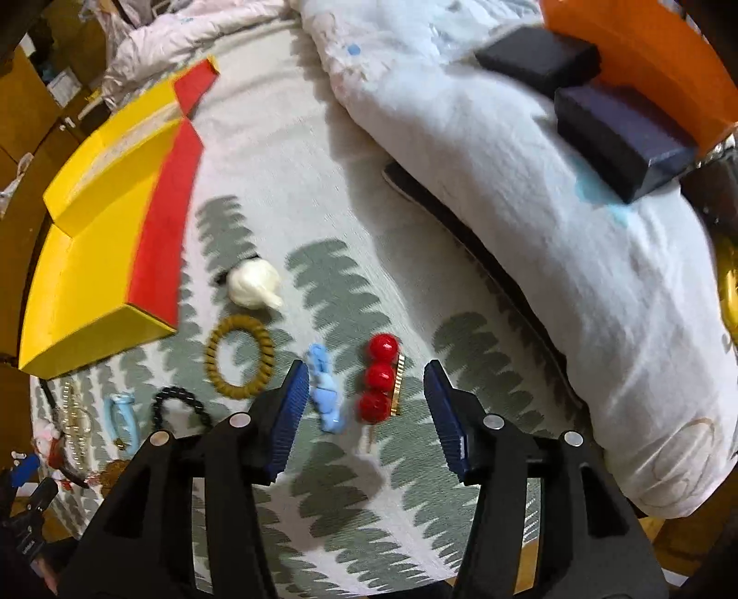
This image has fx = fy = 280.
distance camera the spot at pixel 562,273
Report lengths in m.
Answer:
The spot at pixel 562,273 has a depth from the camera of 0.109 meters.
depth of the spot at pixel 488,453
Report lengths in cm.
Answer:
The spot at pixel 488,453 is at a depth of 6.6 centimeters.
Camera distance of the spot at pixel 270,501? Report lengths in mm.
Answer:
The spot at pixel 270,501 sits 149 millimeters from the camera.
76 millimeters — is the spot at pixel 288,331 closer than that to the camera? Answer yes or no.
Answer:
No
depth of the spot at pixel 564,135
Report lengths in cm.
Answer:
The spot at pixel 564,135 sits 11.4 centimeters from the camera.
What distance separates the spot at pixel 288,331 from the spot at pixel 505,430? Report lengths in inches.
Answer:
Between the spot at pixel 288,331 and the spot at pixel 505,430, the distance is 5.8 inches.
